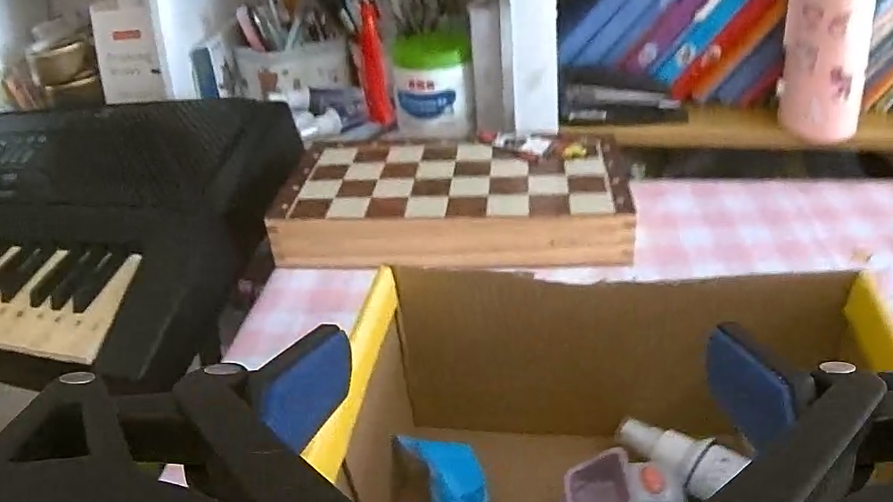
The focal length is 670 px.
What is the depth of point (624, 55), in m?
0.66
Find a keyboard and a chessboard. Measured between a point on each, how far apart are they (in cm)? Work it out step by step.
Keyboard: at (11, 247), depth ≈ 48.2 cm
Chessboard: at (437, 202), depth ≈ 50.1 cm
Difference across the image ≈ 42.2 cm
Depth difference = 50.1 - 48.2 = 1.9 cm
Distance = sqrt(difference across the image^2 + depth difference^2) = sqrt(42.2^2 + 1.9^2) = 42.2 cm
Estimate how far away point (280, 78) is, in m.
0.73
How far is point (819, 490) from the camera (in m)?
0.07
